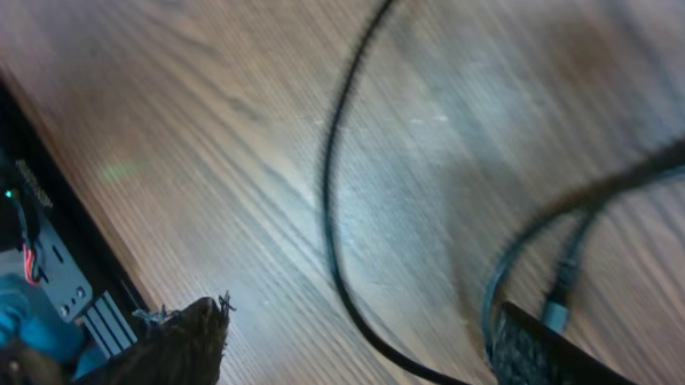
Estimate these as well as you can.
Advance the TCP 2.3 centimetres along its approach direction: would it remain short of the small plug at <557, 311>? Answer: yes
Left of the end effector or right of it, where's the small plug at <557, 311>? Answer: right
